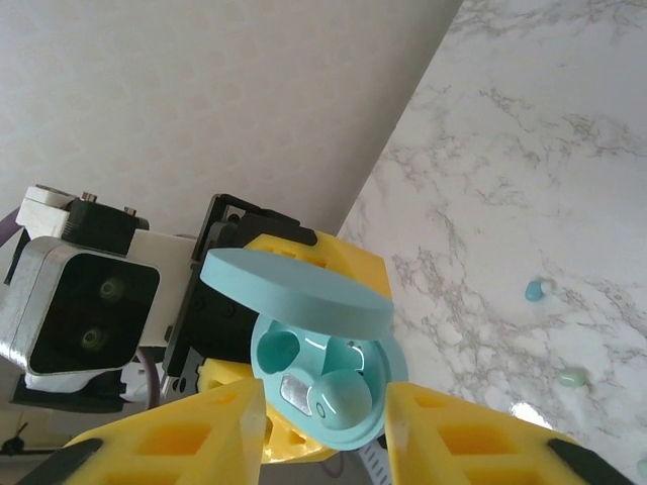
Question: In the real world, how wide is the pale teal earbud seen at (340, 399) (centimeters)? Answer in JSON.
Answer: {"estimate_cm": 1.7}

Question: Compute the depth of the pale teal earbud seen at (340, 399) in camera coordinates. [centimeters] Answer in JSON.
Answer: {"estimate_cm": 10.3}

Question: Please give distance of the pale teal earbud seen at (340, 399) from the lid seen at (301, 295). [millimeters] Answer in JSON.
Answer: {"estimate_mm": 35}

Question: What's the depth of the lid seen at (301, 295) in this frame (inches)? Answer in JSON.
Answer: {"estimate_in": 3.4}

